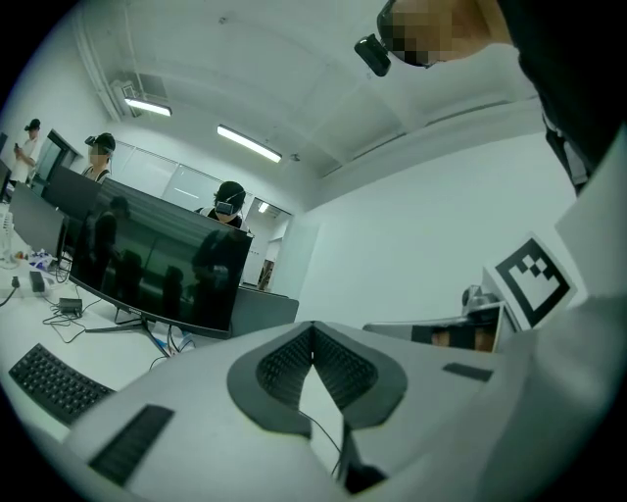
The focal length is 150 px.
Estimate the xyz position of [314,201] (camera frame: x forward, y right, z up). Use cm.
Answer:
(350.0, 3.1, 117.9)

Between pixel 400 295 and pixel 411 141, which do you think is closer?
pixel 400 295

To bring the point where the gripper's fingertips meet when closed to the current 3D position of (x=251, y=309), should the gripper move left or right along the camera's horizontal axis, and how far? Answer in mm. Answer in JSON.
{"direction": "left", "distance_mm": 272}

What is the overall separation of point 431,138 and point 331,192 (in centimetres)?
203.8

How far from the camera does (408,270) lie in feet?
3.649

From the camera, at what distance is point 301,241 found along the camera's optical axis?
2.920m

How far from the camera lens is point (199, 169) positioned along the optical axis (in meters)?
2.227

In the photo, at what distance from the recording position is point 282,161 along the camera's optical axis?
118.49 inches

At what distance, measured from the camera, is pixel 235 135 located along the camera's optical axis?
1826 millimetres

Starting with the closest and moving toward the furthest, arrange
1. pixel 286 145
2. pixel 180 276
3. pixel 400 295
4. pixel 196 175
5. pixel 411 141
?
1. pixel 180 276
2. pixel 400 295
3. pixel 411 141
4. pixel 196 175
5. pixel 286 145

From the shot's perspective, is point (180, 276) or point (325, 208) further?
point (325, 208)

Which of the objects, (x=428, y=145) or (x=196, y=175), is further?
(x=196, y=175)

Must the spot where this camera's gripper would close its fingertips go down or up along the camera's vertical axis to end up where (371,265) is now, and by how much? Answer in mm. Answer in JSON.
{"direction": "down", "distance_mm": 104}

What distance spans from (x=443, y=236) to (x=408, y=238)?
307 mm

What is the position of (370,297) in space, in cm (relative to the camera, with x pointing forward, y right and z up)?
(133.3, 54.9, -46.1)

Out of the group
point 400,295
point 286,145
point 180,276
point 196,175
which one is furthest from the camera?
point 286,145

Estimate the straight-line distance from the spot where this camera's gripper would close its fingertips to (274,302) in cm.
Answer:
57.7

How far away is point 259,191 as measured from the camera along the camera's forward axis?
2863 millimetres

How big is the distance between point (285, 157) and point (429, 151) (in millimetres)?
2784

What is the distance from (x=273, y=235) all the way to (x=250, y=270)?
93.1 cm

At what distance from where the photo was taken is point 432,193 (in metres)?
1.070

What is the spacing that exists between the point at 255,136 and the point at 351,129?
197.3 cm

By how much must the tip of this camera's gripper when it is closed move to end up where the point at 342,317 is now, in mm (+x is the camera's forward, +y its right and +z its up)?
(1415, 307, -689)

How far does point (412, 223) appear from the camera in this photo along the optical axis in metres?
1.184

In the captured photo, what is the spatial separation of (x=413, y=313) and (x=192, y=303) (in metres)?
1.334

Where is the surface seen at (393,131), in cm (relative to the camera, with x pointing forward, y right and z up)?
(185.6, 129.7, 192.4)

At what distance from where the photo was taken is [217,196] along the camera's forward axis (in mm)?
771
